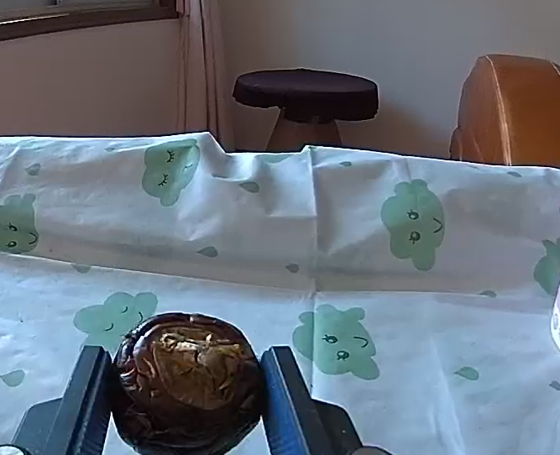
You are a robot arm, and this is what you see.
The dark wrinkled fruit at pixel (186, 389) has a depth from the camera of 10.3 centimetres.
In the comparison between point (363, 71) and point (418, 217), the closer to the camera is point (418, 217).
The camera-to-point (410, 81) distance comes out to 229.0 centimetres.
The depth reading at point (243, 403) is 10.7 centimetres.
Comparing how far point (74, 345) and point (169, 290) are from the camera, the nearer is point (74, 345).
